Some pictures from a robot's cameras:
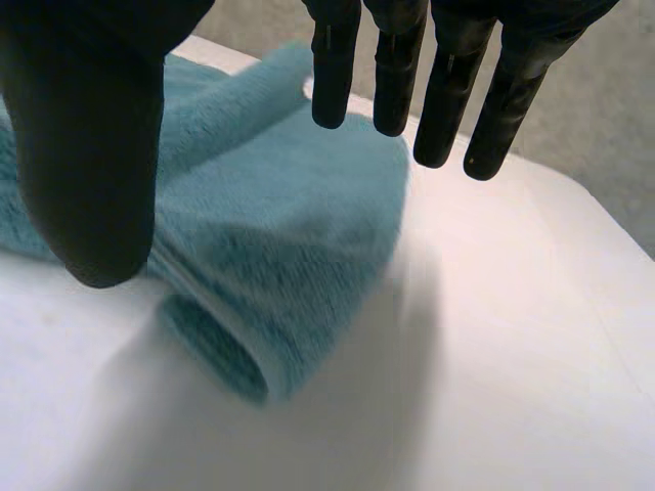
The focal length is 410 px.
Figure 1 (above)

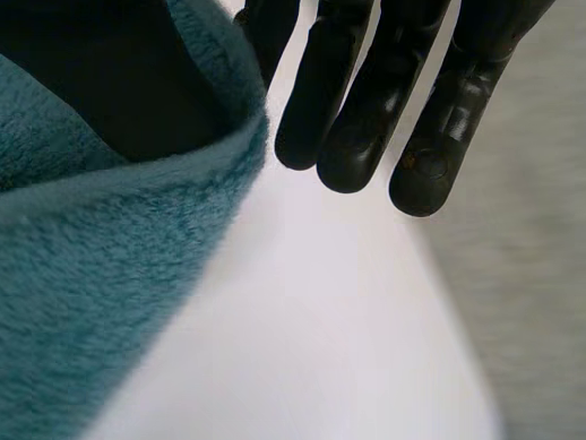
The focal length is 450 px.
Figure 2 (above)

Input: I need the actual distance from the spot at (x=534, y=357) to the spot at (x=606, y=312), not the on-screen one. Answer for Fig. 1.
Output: around 10.5 cm
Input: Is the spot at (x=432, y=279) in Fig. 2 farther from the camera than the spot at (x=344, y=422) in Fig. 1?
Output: yes
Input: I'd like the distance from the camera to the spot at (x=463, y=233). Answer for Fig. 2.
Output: around 61.2 cm
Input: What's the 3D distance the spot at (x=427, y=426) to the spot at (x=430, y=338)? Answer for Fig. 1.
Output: around 5.5 cm
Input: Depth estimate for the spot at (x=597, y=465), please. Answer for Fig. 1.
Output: around 17.9 cm
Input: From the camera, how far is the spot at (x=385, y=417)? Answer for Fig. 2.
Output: around 44.9 cm
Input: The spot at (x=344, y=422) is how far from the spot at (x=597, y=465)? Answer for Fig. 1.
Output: around 11.8 cm
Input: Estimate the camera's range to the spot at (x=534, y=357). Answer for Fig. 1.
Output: around 22.5 cm
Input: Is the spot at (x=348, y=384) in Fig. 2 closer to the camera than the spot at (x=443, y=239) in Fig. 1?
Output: no
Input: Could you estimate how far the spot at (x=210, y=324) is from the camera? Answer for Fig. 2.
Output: around 34.1 cm
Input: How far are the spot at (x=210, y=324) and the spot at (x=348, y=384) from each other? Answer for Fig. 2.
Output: around 16.3 cm
